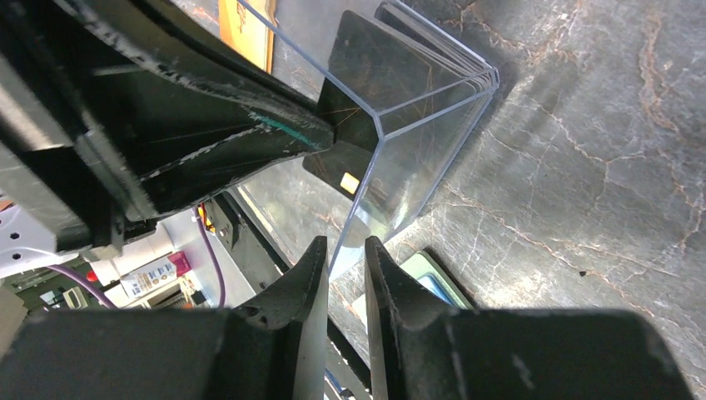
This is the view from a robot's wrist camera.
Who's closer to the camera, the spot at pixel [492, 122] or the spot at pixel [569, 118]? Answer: the spot at pixel [569, 118]
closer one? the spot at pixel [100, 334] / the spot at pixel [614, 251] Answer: the spot at pixel [100, 334]
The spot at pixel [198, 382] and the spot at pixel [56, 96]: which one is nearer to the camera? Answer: the spot at pixel [198, 382]
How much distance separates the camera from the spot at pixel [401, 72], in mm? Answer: 150 millimeters
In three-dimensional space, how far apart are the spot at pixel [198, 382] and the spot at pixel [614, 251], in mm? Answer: 136 millimeters
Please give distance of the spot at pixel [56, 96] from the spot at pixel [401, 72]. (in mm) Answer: 116 millimeters
